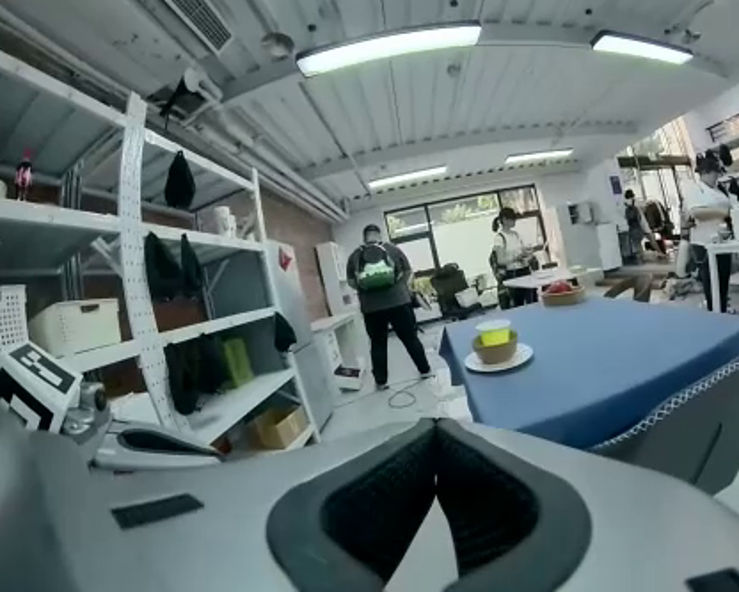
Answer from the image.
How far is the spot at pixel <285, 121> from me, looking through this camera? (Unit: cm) 259.8 centimeters
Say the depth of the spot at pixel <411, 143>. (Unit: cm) 348.8 centimeters
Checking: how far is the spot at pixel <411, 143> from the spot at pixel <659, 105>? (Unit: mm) 4071 millimeters
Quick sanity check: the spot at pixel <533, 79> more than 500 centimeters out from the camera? no
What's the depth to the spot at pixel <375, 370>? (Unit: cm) 266.9 centimeters
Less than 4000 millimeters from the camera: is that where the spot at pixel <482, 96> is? yes
